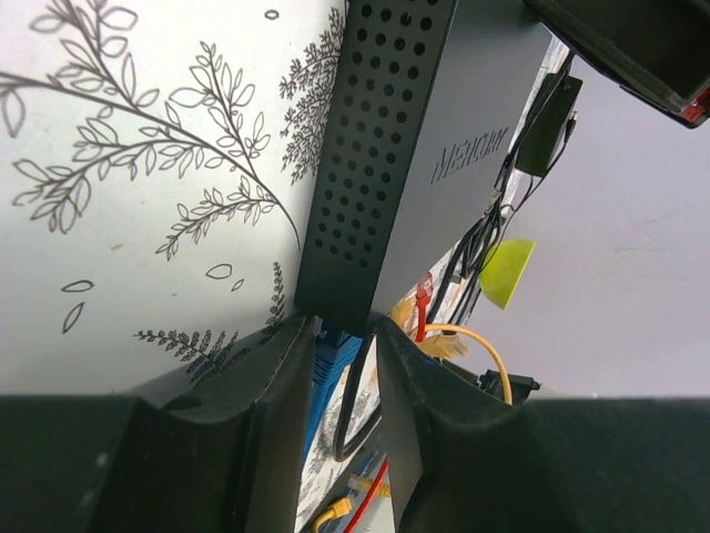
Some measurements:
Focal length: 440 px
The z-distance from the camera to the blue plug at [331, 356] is 15 centimeters.
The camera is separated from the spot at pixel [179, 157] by 8 centimeters.
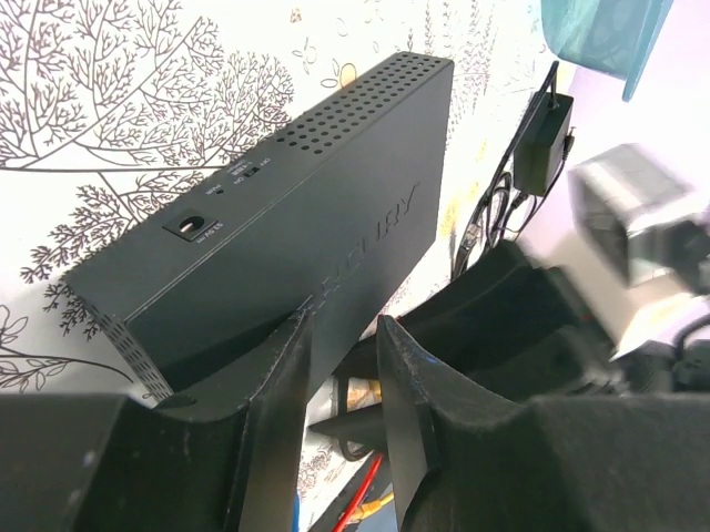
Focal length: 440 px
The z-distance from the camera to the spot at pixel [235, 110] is 12 centimeters.
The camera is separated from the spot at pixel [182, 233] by 11 centimeters.
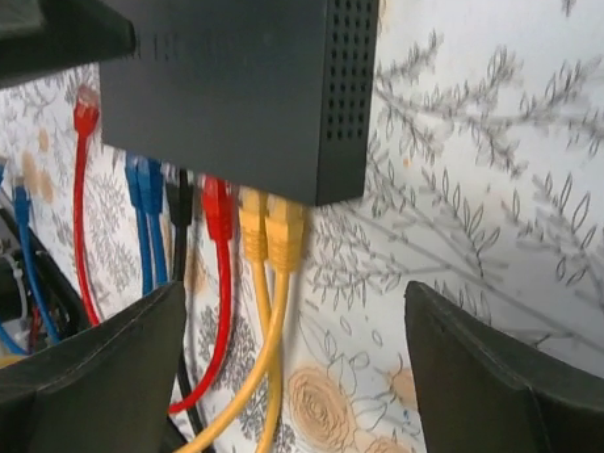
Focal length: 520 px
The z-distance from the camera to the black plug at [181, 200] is 25 centimeters.
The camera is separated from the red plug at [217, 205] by 22 centimeters.
